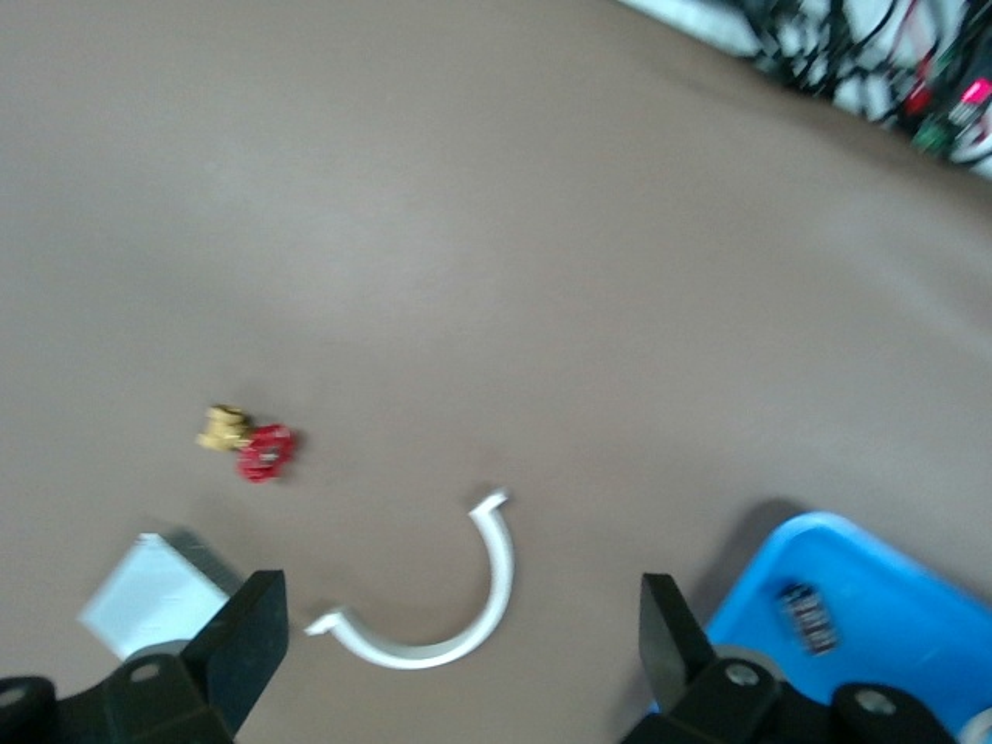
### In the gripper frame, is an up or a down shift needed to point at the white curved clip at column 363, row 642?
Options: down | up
down

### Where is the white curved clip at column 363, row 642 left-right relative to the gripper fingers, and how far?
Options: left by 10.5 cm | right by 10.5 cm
left by 10.5 cm

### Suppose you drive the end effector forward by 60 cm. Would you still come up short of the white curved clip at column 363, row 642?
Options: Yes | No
No

